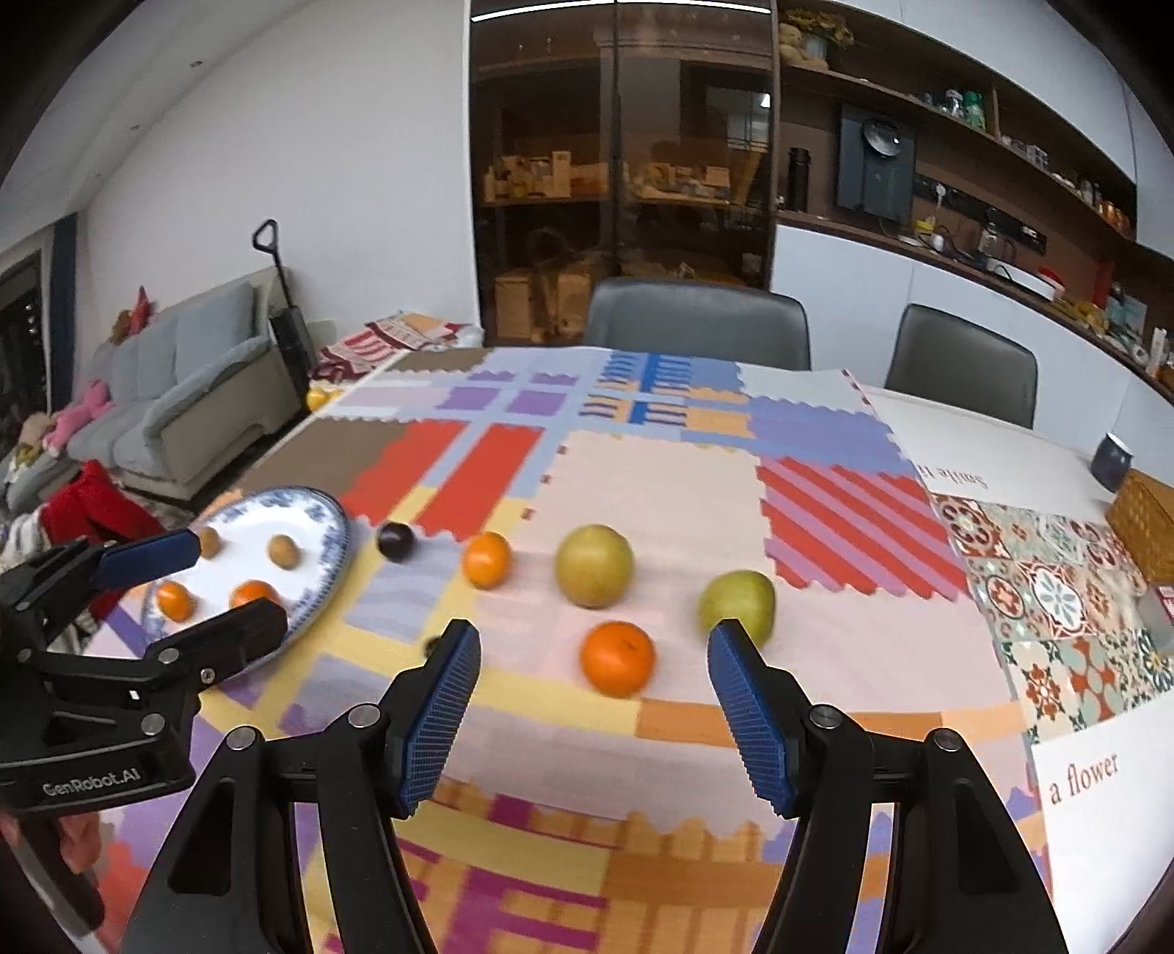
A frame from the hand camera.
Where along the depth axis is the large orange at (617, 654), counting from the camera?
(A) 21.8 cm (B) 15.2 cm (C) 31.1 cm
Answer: A
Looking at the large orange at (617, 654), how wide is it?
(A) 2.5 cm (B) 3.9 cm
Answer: B
